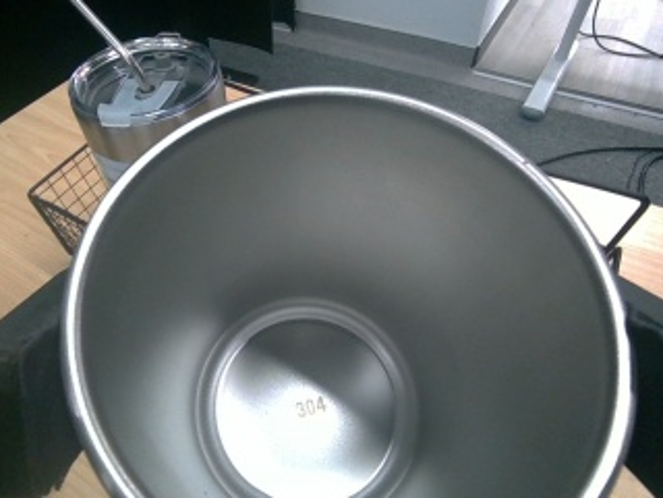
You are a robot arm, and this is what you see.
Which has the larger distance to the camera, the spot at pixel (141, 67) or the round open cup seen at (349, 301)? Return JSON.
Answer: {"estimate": "spot at pixel (141, 67)"}
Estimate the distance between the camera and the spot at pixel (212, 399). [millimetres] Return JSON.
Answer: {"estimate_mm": 100}
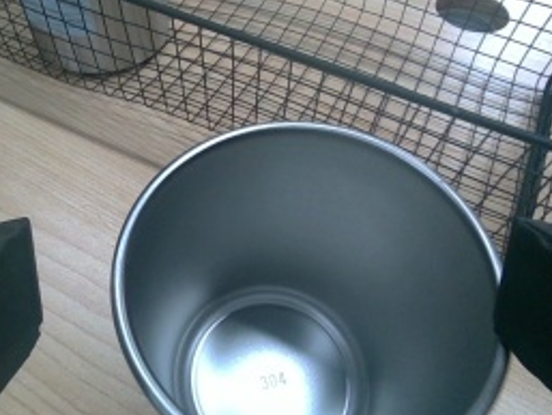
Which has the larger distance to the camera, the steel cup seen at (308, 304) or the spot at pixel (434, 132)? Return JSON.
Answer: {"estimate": "spot at pixel (434, 132)"}
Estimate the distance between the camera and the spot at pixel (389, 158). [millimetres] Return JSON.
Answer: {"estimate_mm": 126}
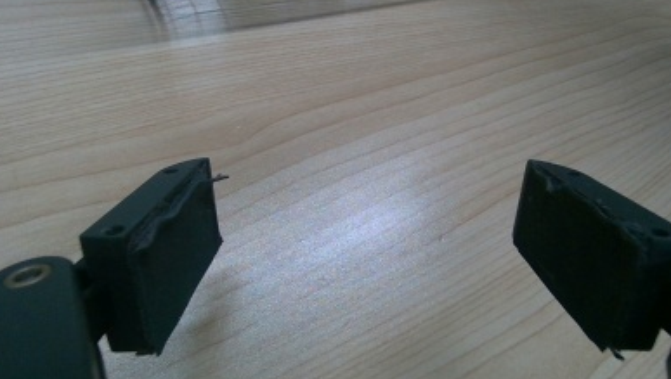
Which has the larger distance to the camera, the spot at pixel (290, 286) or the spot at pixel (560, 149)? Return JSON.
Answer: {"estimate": "spot at pixel (560, 149)"}
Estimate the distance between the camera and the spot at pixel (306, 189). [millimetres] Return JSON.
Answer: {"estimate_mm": 146}
